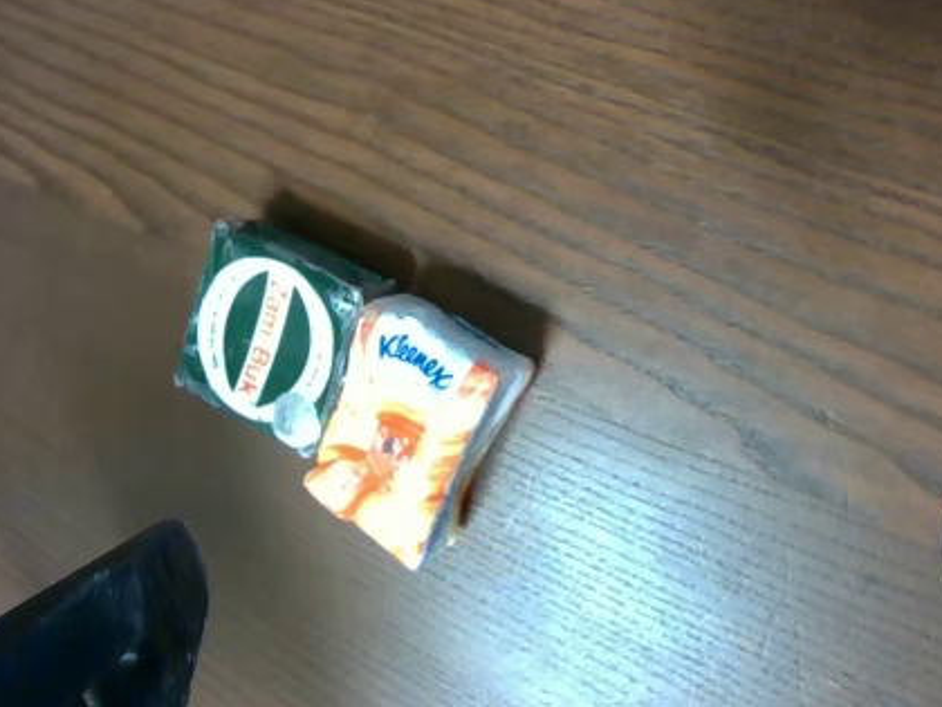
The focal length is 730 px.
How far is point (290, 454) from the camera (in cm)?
27.0
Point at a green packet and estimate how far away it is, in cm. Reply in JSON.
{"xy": [283, 292], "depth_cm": 23.7}
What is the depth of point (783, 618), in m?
0.22
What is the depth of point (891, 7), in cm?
19.6
